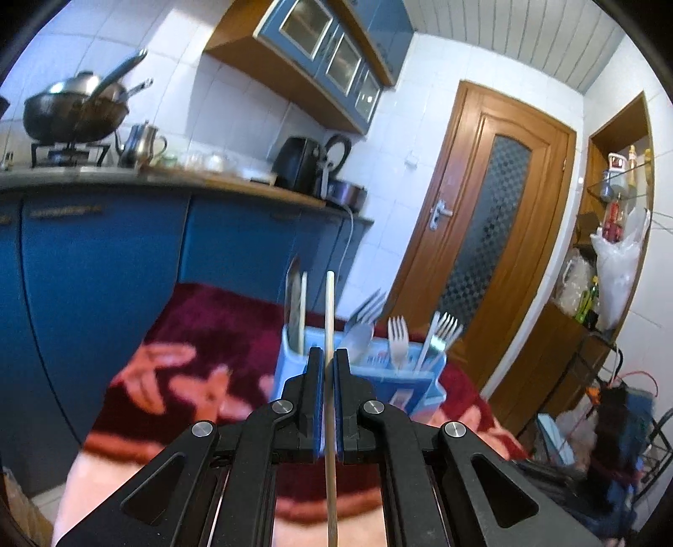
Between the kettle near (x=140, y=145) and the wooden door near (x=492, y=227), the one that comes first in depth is the kettle.
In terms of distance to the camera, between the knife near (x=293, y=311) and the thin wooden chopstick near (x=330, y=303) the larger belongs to the knife.
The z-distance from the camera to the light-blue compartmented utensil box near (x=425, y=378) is 22 centimeters.
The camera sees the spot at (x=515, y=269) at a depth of 124 centimeters.
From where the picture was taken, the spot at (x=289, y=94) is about 104 centimeters away.
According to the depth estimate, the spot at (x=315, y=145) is 108 centimeters from the camera.
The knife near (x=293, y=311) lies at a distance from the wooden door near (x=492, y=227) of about 146 centimeters.
